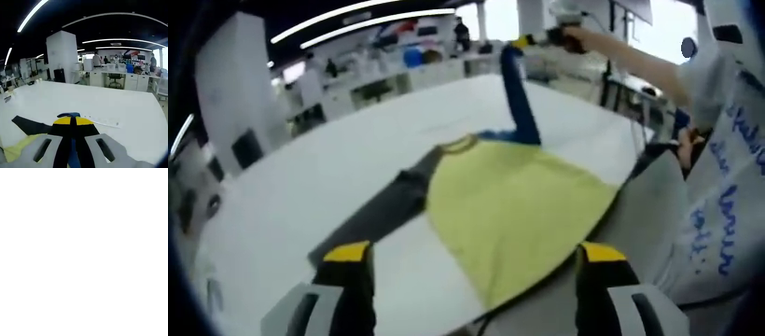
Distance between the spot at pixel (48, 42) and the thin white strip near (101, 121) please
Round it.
My estimate is 3.7 meters.
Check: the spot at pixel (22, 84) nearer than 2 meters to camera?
no
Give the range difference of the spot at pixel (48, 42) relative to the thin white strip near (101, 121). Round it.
The spot at pixel (48, 42) is 2.4 meters farther back.
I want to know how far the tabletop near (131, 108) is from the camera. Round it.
Close to 0.5 meters.
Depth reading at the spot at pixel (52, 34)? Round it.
I'd estimate 2.6 meters.
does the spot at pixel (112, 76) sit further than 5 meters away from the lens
no
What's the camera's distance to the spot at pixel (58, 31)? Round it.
The camera is 2.4 meters from the spot at pixel (58, 31).
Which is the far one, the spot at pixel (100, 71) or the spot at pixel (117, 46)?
The farther one is the spot at pixel (117, 46).
